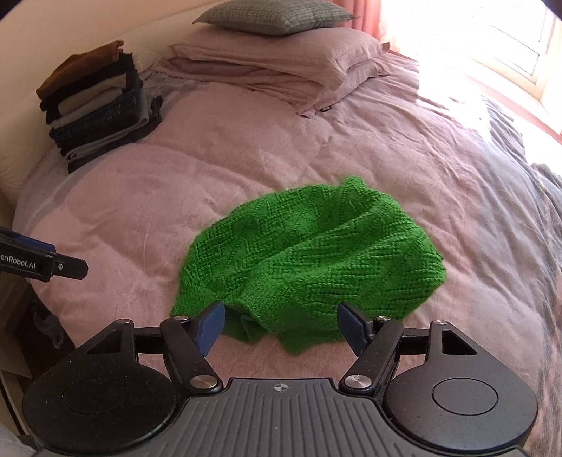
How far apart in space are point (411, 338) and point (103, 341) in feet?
0.357

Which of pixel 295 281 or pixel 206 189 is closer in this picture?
pixel 295 281

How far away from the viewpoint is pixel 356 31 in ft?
2.121

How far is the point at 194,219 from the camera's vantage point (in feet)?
1.398

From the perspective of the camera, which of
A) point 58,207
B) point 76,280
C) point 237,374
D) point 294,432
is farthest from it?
point 58,207

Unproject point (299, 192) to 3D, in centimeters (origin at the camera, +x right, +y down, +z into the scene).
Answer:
(3.3, -8.9, 44.5)

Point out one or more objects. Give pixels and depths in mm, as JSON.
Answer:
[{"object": "crumpled sweater", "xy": [309, 260], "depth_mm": 347}, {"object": "pink bedspread", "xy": [141, 218], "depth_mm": 428}]

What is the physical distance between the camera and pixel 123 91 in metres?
0.514

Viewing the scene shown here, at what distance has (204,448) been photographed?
37 mm

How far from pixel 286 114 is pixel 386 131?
0.842 feet

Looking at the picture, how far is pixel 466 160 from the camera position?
526 millimetres

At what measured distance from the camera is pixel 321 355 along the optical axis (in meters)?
0.310

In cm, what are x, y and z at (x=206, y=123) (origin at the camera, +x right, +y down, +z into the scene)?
(-19.2, -31.0, 60.7)

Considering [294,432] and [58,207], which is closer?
[294,432]

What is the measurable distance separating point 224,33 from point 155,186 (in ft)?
2.125

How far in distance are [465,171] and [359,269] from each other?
45.5cm

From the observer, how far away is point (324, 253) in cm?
34.9

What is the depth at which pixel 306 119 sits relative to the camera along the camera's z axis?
59.8 centimetres
